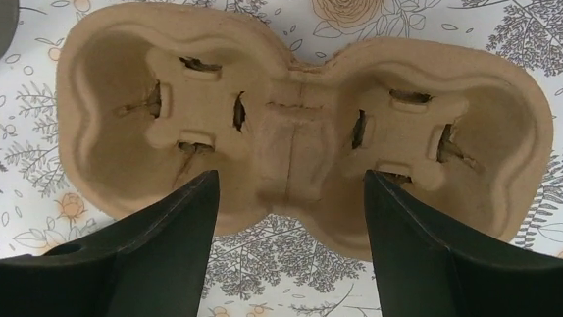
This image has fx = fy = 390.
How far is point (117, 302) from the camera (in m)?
0.065
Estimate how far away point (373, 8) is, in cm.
21.2
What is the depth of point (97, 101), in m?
0.171
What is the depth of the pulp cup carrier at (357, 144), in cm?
16.8
